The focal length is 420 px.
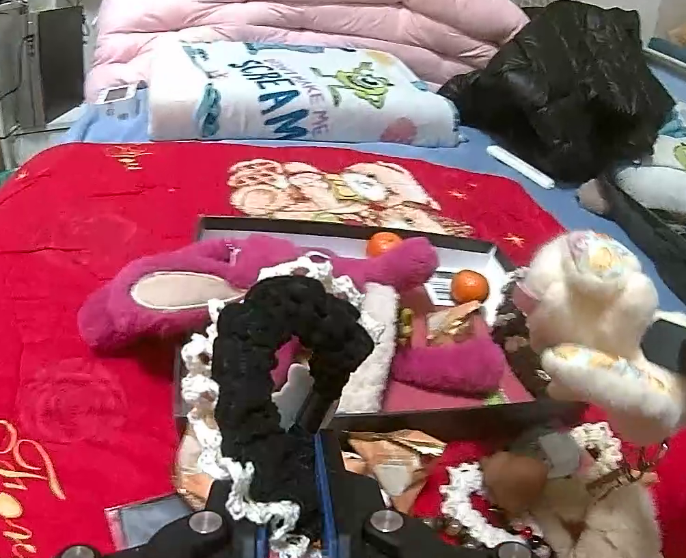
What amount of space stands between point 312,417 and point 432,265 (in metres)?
0.246

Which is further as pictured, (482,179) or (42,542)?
(482,179)

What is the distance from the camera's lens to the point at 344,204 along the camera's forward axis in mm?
519

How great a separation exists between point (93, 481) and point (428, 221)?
46.4cm

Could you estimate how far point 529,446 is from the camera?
0.264m

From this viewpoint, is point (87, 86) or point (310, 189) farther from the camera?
point (87, 86)

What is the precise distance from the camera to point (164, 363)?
26.8 cm

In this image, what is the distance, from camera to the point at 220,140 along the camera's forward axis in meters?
0.656

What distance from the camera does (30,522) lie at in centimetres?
15.2

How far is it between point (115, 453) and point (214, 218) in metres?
0.227

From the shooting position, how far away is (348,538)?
0.239ft

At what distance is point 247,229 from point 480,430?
262mm

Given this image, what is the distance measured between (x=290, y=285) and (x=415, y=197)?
51.0cm

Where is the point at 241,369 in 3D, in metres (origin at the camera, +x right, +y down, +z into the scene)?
(-0.021, 0.019, 0.083)

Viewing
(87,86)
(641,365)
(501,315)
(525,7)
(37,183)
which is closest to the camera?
(641,365)

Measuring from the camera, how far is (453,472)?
0.793 feet

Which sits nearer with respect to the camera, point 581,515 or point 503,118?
point 581,515

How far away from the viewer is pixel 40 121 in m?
0.894

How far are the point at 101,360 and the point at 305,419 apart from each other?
0.221m

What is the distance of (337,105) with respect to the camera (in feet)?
2.314

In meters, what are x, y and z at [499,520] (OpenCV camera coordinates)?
(0.105, 0.147, 0.220)

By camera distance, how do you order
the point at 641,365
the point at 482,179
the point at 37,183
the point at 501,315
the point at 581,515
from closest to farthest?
the point at 641,365 < the point at 581,515 < the point at 501,315 < the point at 37,183 < the point at 482,179

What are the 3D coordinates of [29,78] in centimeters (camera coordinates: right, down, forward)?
(-81.0, -58.3, 80.2)
